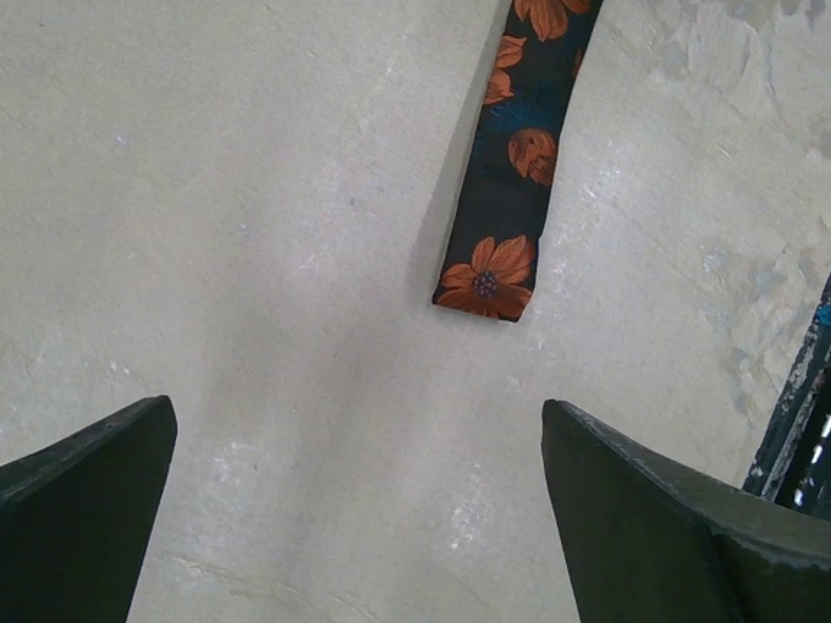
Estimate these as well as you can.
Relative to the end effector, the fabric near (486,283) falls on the right.
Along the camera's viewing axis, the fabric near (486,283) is 24 cm out.
